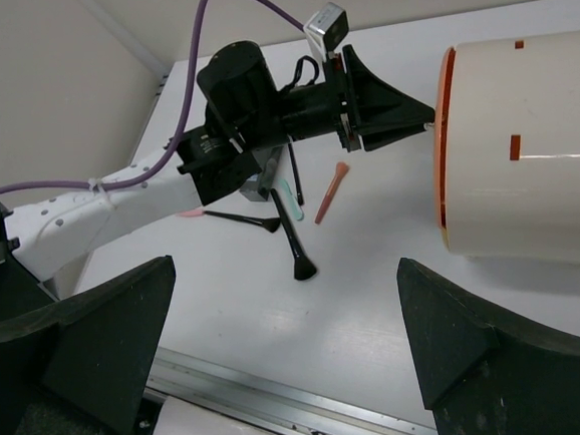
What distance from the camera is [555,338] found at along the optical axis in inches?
2.91

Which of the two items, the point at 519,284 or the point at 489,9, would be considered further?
the point at 489,9

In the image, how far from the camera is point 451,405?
0.096 m

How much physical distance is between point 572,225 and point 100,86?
98.9 cm

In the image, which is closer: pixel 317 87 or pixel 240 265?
pixel 317 87

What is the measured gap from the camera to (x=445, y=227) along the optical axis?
39.5 centimetres

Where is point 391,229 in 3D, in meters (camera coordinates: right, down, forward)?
(0.157, 0.018, 0.603)

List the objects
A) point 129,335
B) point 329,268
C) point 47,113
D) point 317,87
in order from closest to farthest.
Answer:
1. point 129,335
2. point 317,87
3. point 329,268
4. point 47,113

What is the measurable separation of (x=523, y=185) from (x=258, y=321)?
1.457 feet

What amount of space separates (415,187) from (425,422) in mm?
330

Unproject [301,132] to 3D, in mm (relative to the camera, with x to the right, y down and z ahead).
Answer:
(13, -93, 433)

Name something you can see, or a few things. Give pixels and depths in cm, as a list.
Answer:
- black brush (292, 235): 67.0 cm
- pale teal stick (288, 191): 71.6 cm
- cream drum box (531, 149): 32.2 cm
- short orange-pink stick (330, 191): 67.1 cm
- pink-tipped black applicator (231, 219): 74.6 cm
- dark grey tube (261, 184): 70.9 cm

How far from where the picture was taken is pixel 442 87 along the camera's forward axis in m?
0.374

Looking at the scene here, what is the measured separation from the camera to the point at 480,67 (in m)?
0.360

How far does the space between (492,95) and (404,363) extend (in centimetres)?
35.3

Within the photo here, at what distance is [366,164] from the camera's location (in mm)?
669

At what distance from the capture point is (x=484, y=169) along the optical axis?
34.0cm

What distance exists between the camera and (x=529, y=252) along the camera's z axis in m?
0.390
